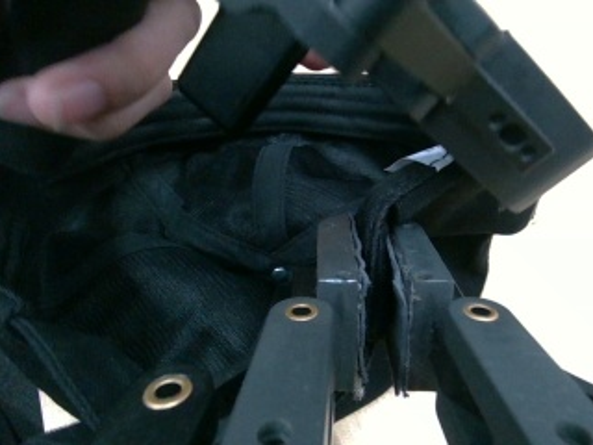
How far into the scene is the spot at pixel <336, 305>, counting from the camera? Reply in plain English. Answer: The depth at the spot at pixel <336, 305> is 7.6 centimetres.
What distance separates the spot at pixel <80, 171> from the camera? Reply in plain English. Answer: From where the picture was taken, the spot at pixel <80, 171> is about 19.6 centimetres away.
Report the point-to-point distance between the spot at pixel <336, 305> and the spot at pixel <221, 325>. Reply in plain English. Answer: The vector from the spot at pixel <336, 305> to the spot at pixel <221, 325> has a length of 7.9 centimetres.
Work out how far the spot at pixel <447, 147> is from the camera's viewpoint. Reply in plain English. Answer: Along the camera's viewing axis, the spot at pixel <447, 147> is 8.6 centimetres out.
